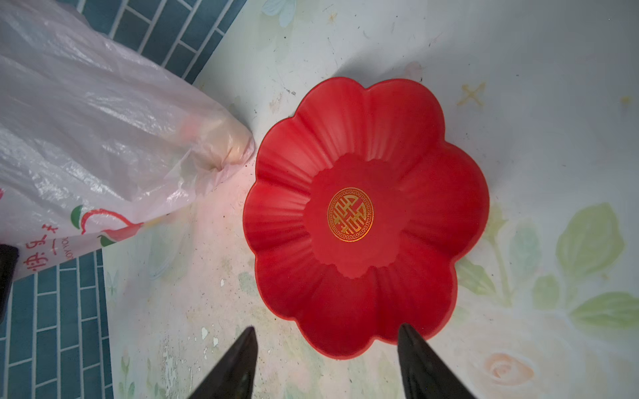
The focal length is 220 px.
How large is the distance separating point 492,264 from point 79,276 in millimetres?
1056

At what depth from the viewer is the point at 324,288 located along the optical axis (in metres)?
0.262

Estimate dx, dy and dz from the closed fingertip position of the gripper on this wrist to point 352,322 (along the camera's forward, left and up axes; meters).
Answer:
(0.126, -0.029, -0.054)

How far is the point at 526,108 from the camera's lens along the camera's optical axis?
0.191m

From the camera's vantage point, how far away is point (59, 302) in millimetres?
646

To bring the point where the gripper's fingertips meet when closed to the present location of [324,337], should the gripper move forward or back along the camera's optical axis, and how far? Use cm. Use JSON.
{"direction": "forward", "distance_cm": 12.9}

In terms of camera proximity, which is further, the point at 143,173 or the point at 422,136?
the point at 143,173

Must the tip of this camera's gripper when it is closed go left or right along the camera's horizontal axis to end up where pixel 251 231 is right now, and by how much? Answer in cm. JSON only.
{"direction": "left", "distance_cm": 9.3}

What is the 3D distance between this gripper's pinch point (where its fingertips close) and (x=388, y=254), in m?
0.162

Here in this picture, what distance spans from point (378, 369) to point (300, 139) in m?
0.259

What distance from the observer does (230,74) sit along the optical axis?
0.421m

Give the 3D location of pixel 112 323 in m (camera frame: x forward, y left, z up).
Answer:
(0.648, 0.614, -0.310)

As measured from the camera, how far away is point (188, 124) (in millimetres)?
296

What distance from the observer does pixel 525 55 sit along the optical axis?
0.634 feet

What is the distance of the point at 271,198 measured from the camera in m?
0.297

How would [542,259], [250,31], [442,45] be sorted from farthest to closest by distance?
[250,31] → [442,45] → [542,259]

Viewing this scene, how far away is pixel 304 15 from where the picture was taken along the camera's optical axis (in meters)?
0.332

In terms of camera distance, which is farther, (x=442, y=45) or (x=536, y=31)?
(x=442, y=45)

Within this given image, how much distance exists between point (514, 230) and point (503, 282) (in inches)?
1.66

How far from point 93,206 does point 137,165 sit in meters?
0.061

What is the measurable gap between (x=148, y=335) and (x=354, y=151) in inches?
24.31

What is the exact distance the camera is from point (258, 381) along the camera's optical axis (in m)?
0.330

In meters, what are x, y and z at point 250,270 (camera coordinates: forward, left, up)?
(0.355, 0.117, -0.093)

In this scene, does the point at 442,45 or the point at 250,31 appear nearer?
the point at 442,45

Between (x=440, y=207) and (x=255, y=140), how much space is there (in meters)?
0.297

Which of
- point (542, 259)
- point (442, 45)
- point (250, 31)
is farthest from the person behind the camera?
point (250, 31)

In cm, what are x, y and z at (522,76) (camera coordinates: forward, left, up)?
(19.3, -17.0, 10.6)
